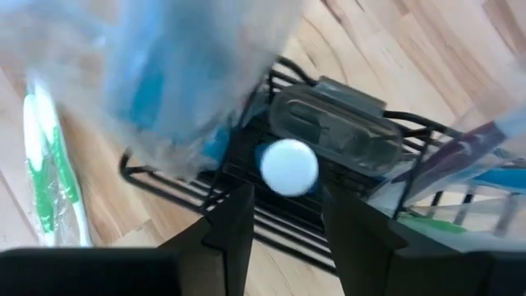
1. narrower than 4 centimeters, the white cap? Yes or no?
yes
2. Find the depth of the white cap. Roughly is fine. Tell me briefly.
Roughly 10 centimeters from the viewpoint.
